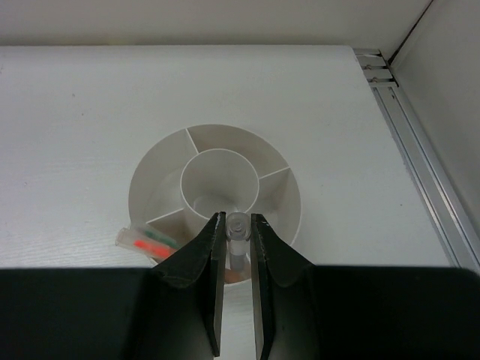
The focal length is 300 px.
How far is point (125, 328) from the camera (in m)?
0.034
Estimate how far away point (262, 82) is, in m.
0.444
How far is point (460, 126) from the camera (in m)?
0.450
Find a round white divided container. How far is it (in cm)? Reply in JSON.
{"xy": [204, 170], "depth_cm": 25.8}
